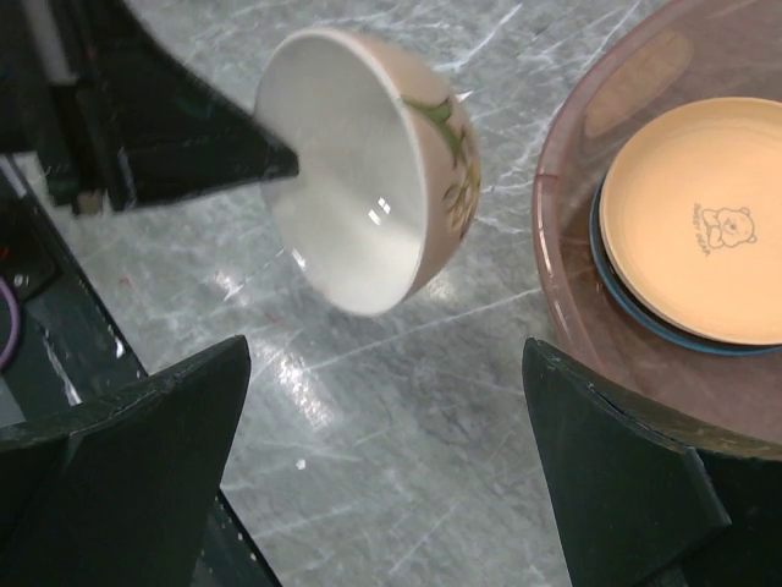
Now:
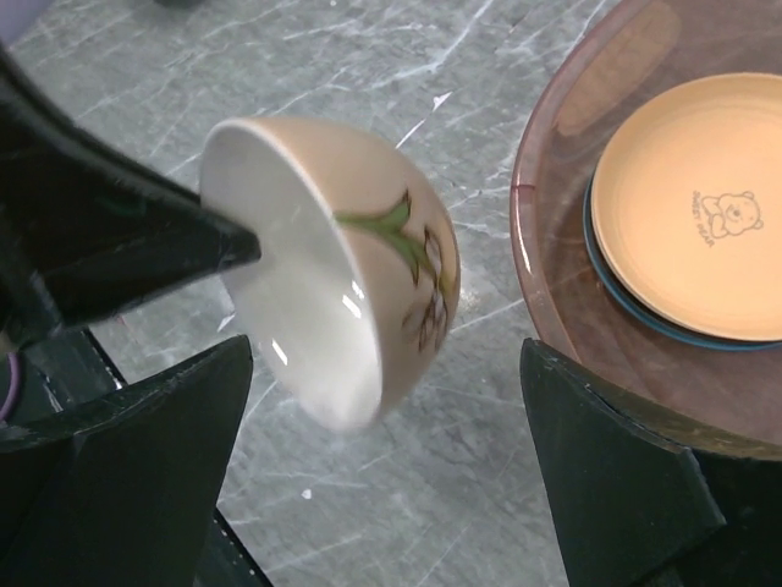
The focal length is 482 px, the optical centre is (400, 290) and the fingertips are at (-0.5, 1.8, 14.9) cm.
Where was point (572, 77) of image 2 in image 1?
[594, 85]
